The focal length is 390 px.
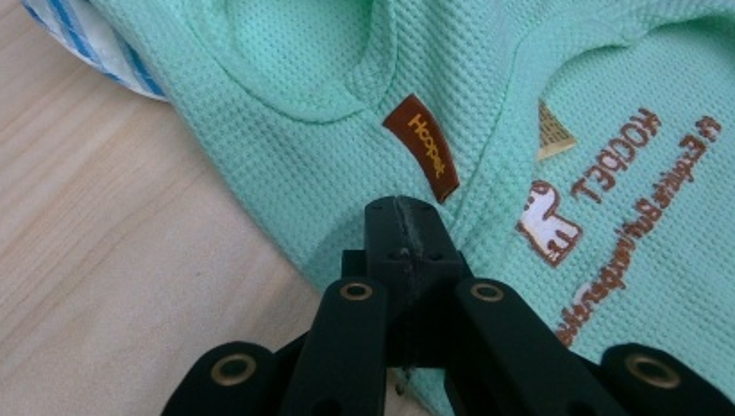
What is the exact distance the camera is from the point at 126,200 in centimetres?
11.4

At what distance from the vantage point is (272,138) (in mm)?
99

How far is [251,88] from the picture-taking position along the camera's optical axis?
0.328ft

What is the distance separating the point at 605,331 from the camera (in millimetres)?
104

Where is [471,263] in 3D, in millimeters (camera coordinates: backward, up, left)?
(-95, -13, -25)

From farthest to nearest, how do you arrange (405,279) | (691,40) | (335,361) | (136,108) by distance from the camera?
(691,40), (136,108), (405,279), (335,361)

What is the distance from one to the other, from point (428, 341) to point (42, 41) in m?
0.156

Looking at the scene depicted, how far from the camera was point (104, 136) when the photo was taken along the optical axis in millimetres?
120

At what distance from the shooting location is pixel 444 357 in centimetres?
7.7

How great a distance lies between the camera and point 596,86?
0.136m

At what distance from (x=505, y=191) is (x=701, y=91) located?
100 mm

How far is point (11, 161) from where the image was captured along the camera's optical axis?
11.6cm

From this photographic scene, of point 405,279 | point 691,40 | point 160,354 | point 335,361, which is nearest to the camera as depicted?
point 335,361

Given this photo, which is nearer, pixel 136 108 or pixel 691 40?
pixel 136 108

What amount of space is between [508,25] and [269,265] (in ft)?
0.344

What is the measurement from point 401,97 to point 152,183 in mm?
78

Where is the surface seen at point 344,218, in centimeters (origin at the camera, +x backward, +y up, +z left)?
(-9.6, -0.3, 0.6)

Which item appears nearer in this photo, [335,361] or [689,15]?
[335,361]

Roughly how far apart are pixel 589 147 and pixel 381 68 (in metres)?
0.075

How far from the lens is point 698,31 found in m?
0.147

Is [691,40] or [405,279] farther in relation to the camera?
[691,40]

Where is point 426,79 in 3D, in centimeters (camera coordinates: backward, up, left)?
(-10.3, 3.4, -1.6)

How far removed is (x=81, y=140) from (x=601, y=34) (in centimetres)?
17.3
